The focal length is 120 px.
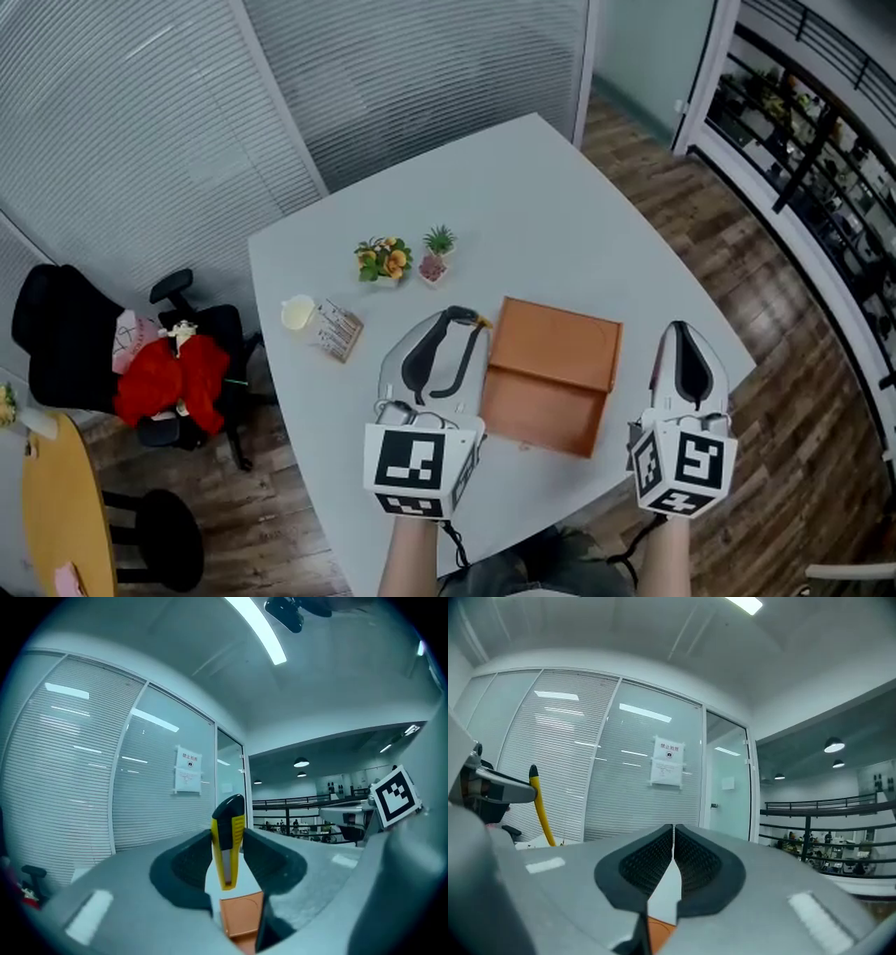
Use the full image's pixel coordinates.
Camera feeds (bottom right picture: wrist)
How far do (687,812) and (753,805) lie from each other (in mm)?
1048

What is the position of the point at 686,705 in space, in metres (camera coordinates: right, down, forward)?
(0.176, -0.872, 1.360)

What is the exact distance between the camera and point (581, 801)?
888 mm

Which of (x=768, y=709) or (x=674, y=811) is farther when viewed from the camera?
(x=768, y=709)

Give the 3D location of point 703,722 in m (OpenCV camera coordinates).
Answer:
(0.388, -0.662, 1.394)

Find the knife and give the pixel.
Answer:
(541, 807)

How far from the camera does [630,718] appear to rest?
111.2 centimetres

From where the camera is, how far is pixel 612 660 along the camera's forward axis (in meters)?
1.084

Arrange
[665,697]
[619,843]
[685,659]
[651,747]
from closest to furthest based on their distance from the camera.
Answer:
[619,843] → [651,747] → [665,697] → [685,659]

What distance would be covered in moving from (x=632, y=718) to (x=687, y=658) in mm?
1495

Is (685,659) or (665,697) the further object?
(685,659)

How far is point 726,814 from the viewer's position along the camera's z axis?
6.384 feet

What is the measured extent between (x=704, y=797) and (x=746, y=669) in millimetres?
2471

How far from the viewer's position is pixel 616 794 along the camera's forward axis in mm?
1004

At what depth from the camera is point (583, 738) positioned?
0.939 m

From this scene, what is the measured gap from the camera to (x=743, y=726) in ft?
5.685

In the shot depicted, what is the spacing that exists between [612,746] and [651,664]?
125.5 centimetres

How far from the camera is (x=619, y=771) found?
3.393ft
